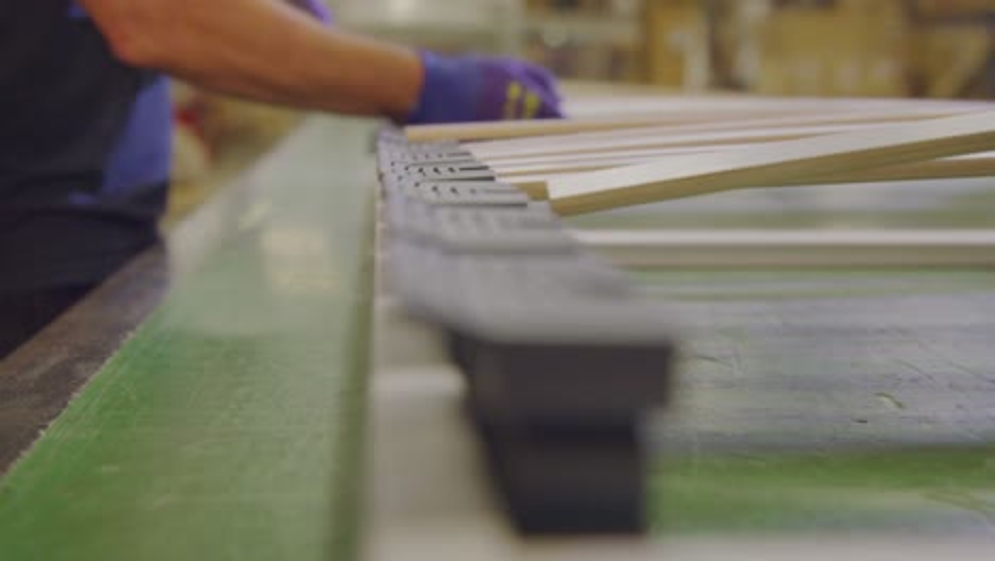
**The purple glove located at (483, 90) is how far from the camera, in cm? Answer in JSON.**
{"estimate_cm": 181}

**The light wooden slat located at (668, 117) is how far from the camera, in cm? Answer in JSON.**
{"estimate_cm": 162}

